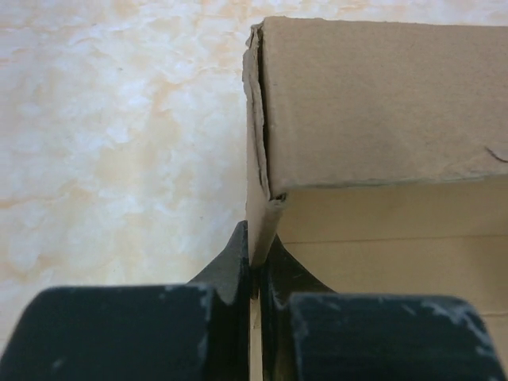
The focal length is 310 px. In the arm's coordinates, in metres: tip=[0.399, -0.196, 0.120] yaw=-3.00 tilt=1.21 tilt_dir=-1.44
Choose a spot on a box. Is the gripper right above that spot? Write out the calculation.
Box: pixel (360, 106)
Going straight down, the gripper lands at: (260, 230)
Error right in the image ~ 0.029 m
Error up in the image ~ 0.025 m
Image right, in the arm's axes = (cos(yaw), sin(yaw)) = (cos(-3.00), sin(-3.00)) = (-0.990, -0.141)
Image up, in the arm's axes = (-sin(yaw), cos(yaw)) = (0.141, -0.990)
Move = error right * image right + error up * image up = 0.029 * (-0.990, -0.141) + 0.025 * (0.141, -0.990) = (-0.025, -0.029) m
New position = tip + move = (0.399, -0.196) + (-0.025, -0.029) = (0.374, -0.225) m
Length of the move = sqrt((-0.025)**2 + (-0.029)**2) = 0.038 m
Lined up (within 0.02 m)? 0.038 >= 0.02, so no
